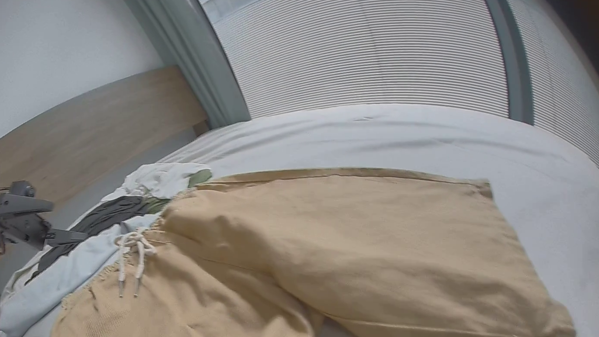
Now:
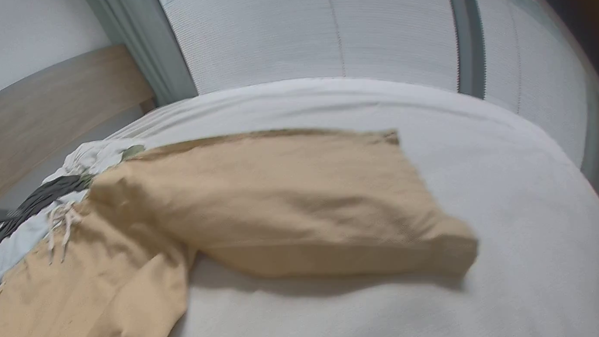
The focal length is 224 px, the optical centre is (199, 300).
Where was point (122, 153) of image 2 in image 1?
[188, 177]
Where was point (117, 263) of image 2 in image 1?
[214, 314]
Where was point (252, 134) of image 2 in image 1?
[341, 171]
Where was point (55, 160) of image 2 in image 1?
[111, 178]
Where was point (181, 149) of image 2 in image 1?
[260, 180]
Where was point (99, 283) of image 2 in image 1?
[194, 336]
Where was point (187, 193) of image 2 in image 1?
[325, 254]
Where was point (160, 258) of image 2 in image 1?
[281, 321]
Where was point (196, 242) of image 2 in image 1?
[331, 312]
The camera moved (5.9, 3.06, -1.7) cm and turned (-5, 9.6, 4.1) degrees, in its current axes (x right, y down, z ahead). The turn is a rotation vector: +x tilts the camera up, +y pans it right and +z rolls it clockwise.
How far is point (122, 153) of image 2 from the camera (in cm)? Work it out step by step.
Same point in image 1: (188, 177)
Lens distortion: too large to triangulate
Estimated depth ≈ 45.2 cm
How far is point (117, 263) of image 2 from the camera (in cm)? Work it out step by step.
Same point in image 1: (214, 314)
Lens distortion: small
Without the rotation = (214, 314) rotated by (5, -9.6, -4.1) degrees = (177, 295)
Parallax in x = 177 − 117 = 60 px
Pixels from centre = 177 − 199 = -22 px
Depth = (focal length × move right − pixels from centre × move ahead) / parallax = (224 × 5.9 − (-22) × (-1.7)) / 60 = (1321.6 − 37.4) / 60 = 1284.2 / 60 = 21.4 cm
